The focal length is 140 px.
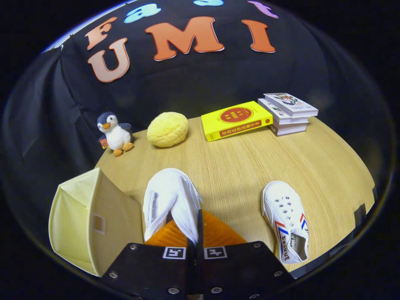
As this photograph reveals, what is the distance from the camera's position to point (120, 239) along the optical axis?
162 mm

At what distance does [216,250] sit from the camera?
62mm

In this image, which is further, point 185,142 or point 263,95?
point 263,95

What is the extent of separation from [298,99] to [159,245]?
75.2cm

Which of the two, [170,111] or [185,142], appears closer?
[185,142]

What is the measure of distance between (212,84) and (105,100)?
651 mm

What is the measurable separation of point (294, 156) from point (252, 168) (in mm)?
162

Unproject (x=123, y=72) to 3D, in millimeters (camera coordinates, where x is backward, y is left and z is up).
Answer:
(-543, 408, 493)

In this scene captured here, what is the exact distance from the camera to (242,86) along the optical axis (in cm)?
60.3

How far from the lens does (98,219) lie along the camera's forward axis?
143 millimetres

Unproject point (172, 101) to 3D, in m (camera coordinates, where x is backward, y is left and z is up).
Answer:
(-0.677, 0.147, 0.301)

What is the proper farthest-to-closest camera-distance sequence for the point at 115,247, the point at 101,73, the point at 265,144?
the point at 101,73
the point at 265,144
the point at 115,247

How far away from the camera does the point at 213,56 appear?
50.0 centimetres

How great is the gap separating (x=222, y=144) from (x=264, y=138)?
15.7 cm

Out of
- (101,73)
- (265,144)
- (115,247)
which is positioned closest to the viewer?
(115,247)

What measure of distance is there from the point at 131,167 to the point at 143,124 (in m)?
0.41

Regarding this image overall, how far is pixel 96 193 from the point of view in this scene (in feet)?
0.56

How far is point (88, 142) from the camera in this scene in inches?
29.77

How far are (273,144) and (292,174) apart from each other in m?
0.15

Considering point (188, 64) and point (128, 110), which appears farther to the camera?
point (128, 110)

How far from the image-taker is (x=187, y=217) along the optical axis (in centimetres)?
11.0

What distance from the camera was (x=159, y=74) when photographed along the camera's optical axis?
0.57m

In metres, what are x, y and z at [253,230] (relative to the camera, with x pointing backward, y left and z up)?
(-0.226, -0.116, -0.193)
